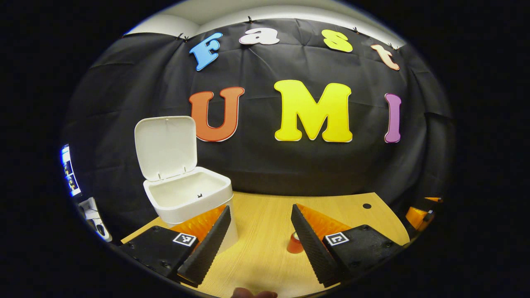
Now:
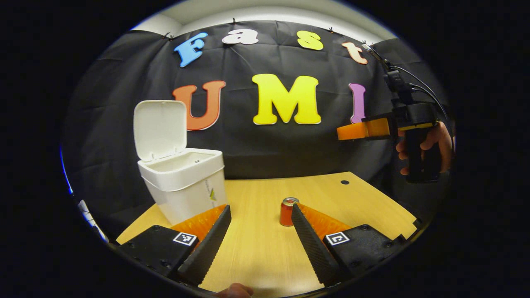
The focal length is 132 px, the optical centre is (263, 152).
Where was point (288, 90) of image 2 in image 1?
[316, 100]
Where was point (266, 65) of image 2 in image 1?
[290, 69]
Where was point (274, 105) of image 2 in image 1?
[299, 118]
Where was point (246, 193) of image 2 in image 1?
[261, 211]
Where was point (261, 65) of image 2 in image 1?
[285, 69]
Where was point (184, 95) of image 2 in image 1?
[201, 102]
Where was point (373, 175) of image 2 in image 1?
[396, 198]
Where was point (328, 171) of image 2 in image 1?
[353, 191]
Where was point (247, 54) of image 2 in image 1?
[268, 55]
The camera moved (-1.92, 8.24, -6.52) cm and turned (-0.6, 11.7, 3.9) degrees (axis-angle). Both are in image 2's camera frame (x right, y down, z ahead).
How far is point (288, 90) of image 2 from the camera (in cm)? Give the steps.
Match in image 1: (316, 100)
Lens distortion: too large to triangulate
Estimated depth ≈ 58.3 cm
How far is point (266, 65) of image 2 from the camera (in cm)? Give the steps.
Match in image 1: (290, 69)
Lens distortion: too large to triangulate
Estimated depth ≈ 55.3 cm
